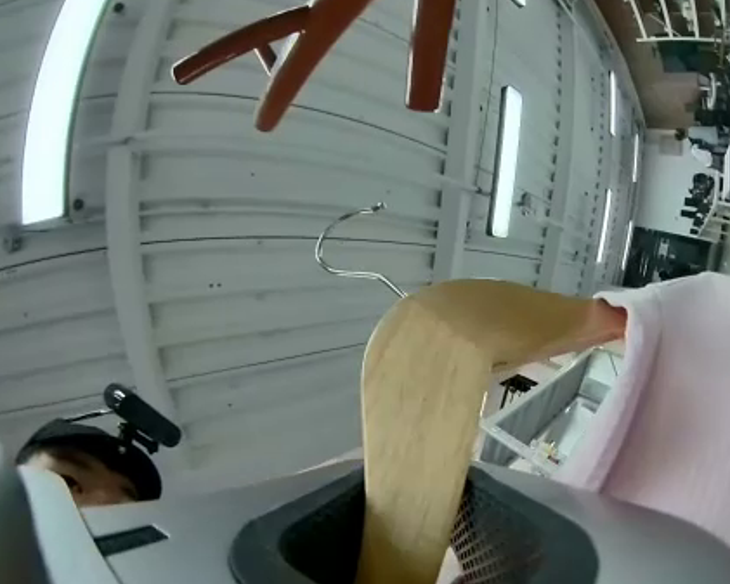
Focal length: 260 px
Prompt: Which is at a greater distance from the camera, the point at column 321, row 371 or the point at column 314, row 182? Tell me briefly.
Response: I think the point at column 321, row 371.

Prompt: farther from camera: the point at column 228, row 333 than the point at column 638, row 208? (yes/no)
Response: No.

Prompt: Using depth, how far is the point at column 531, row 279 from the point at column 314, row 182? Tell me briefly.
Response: Roughly 2.77 metres in a straight line.

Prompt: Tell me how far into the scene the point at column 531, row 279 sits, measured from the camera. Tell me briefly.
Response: Roughly 2.87 metres.

